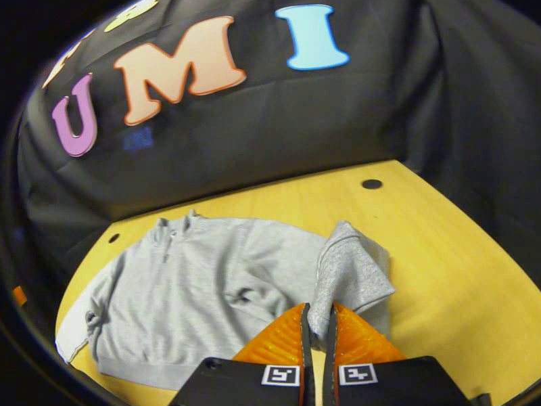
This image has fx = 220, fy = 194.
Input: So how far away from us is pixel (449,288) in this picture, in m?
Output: 0.207
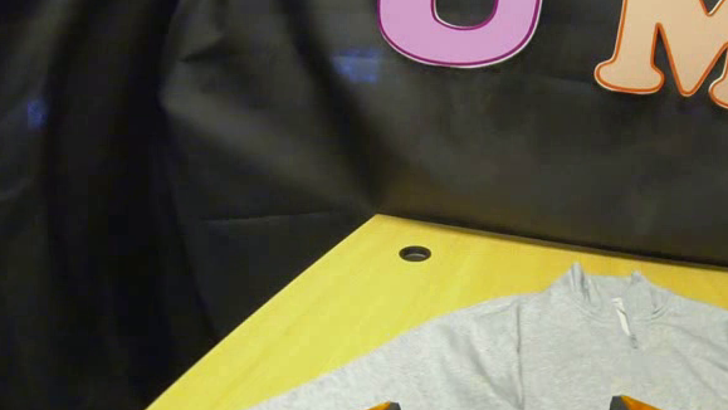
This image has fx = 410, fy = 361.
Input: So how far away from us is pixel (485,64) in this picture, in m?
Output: 0.569
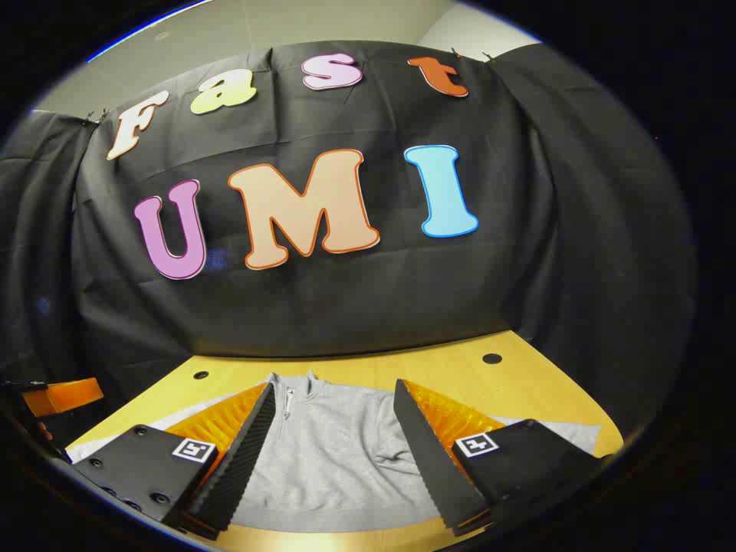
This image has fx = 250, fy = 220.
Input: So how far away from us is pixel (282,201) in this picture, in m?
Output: 0.598
